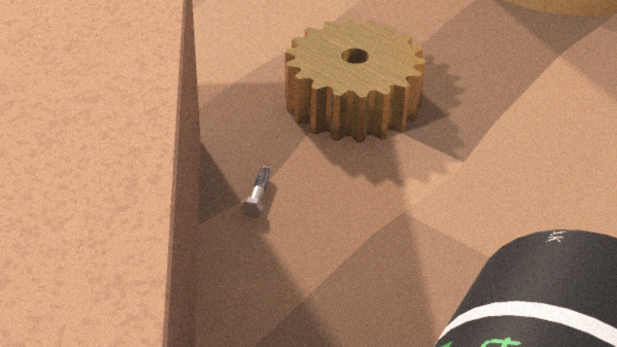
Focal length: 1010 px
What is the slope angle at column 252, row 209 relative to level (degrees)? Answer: 89
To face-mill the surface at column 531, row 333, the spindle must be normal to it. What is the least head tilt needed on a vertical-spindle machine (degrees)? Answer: 15
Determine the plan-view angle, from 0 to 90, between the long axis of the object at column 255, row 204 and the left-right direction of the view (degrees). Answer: 79
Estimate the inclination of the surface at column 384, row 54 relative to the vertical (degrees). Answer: 90
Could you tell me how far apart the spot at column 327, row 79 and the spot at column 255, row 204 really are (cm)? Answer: 5.8
